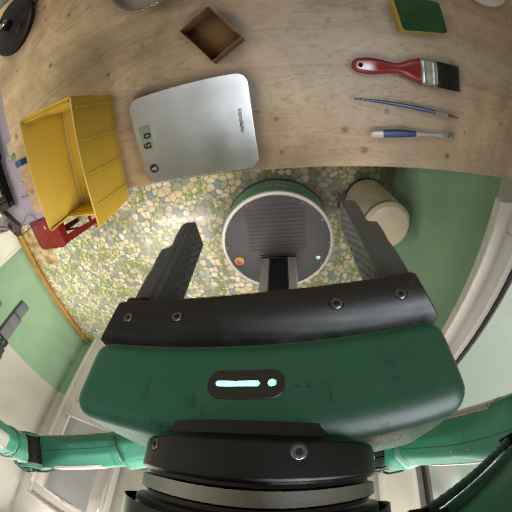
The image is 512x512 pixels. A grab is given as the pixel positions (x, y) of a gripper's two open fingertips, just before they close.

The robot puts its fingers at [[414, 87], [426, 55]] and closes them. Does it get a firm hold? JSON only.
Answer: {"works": true}

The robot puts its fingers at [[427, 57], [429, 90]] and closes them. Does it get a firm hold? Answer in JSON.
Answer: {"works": true}

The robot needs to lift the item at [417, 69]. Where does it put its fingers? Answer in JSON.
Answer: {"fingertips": [[406, 86], [420, 52]]}

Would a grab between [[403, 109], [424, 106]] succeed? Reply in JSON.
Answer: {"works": false, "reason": "too_narrow"}

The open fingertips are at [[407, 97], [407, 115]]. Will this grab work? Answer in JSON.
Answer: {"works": true}

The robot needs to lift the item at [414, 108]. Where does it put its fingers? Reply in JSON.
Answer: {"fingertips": [[412, 115], [413, 98]]}

